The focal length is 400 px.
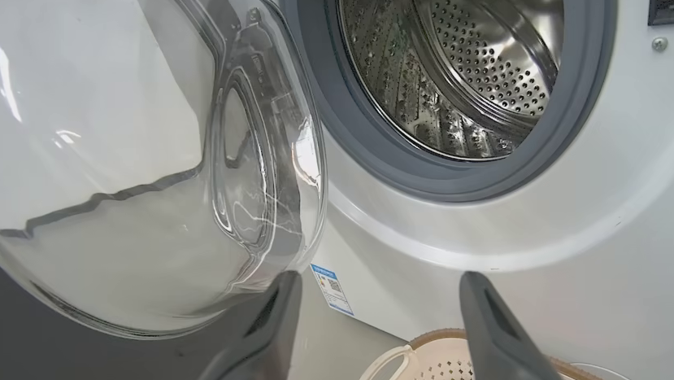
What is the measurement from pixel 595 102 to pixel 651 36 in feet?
0.189

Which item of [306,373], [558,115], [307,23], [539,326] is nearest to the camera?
[558,115]

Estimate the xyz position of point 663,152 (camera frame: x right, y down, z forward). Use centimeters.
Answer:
(23.3, -2.8, 27.2)

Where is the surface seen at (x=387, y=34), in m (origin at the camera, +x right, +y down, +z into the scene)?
(0.094, -0.283, 0.780)

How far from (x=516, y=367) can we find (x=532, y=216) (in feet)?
1.171

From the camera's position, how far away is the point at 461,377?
1.681 feet

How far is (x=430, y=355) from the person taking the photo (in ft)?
1.660

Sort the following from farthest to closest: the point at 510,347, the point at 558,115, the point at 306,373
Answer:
the point at 306,373 > the point at 558,115 > the point at 510,347

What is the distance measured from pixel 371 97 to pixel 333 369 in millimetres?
483

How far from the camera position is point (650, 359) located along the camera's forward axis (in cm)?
34.3

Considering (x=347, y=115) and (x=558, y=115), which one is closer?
(x=558, y=115)

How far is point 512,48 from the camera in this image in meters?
0.713

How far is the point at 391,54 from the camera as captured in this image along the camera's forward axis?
78.1cm

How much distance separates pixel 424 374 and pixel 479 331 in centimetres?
48.4

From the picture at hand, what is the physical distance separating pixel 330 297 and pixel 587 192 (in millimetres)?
553

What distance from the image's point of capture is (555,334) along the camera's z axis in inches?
16.25

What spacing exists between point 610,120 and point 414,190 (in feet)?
0.744

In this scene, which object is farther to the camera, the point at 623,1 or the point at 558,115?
the point at 558,115

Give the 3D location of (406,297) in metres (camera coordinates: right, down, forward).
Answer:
(0.106, 0.164, 0.589)

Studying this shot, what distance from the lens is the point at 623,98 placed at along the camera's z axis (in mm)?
288

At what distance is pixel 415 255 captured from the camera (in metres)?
0.517

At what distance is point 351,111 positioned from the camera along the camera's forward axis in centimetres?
55.5

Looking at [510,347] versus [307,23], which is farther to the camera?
[307,23]
